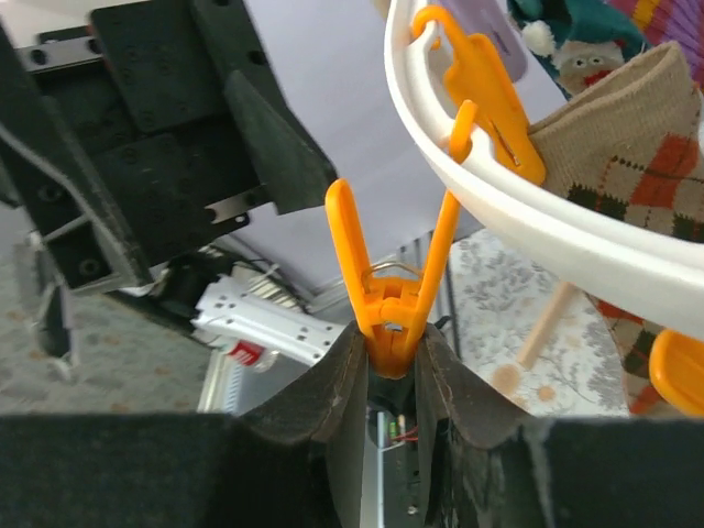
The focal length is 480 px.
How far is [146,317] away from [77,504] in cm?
58.8

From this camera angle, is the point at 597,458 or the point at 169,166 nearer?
the point at 597,458

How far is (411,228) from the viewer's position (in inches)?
32.06

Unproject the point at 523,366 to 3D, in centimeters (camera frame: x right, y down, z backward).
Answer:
(20.8, 12.4, -55.7)

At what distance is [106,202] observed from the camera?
14.0cm

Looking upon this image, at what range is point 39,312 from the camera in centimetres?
68.0

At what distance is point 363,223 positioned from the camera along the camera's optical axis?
81.0 cm

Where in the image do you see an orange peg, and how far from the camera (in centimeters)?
(387,295), 12.8 centimeters

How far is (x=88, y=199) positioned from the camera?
0.463 feet

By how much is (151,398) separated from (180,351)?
0.279 meters

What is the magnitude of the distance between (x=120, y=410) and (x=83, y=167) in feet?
7.389

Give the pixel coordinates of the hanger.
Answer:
[607,263]

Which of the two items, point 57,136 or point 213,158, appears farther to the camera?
point 213,158

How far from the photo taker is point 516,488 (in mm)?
33

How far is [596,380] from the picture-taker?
1.602 feet

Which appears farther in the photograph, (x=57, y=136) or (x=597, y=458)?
(x=57, y=136)

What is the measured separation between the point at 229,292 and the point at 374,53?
342mm

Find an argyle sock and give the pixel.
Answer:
[641, 154]

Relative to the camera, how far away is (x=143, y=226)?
0.203 m

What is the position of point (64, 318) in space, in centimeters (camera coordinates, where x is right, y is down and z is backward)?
(-38.9, 7.4, -68.1)
